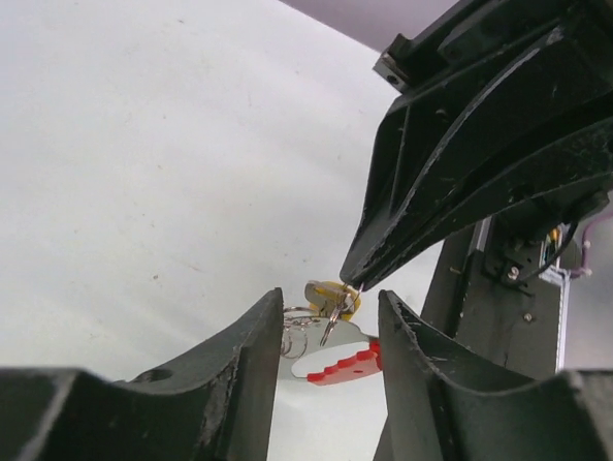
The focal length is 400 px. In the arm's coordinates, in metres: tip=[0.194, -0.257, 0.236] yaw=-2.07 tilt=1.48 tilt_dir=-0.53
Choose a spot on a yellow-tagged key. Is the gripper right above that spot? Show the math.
Yellow-tagged key: pixel (332, 298)
Where the gripper would land: (260, 422)
Offset right in the picture: about 0.010 m
Offset up in the picture: about 0.018 m
Picture right, in the arm's axes = (cos(yaw), sin(yaw)) = (cos(-2.07), sin(-2.07)) = (-0.479, -0.878)
Picture up, in the arm's axes = (-sin(yaw), cos(yaw)) = (0.878, -0.479)
Move = offset right * picture right + offset up * picture up = 0.010 * (-0.479, -0.878) + 0.018 * (0.878, -0.479) = (0.011, -0.017) m
Goal = tip + move = (0.194, -0.257) + (0.011, -0.017) = (0.205, -0.274) m
Distance to move = sqrt(0.011^2 + (-0.017)^2) = 0.02025 m
Lined up (within 0.02 m)? 0.02025 >= 0.02, so no
